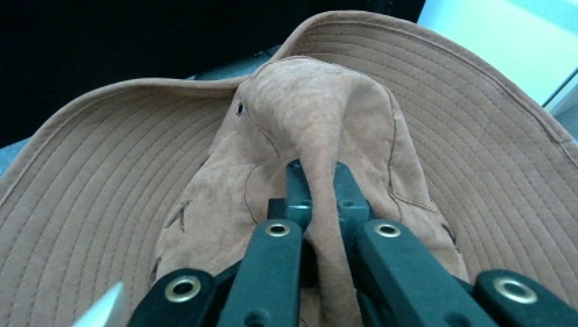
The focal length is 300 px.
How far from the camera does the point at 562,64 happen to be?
1056 millimetres

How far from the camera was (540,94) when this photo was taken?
1.16 metres

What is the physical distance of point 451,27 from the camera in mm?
1247

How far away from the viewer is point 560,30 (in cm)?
100.5

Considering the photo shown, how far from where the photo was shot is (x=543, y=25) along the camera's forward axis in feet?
3.38

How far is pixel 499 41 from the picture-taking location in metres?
1.15

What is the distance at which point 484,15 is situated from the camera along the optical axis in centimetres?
113.6

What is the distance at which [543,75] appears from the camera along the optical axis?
1.12 metres

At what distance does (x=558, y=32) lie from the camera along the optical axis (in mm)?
1010
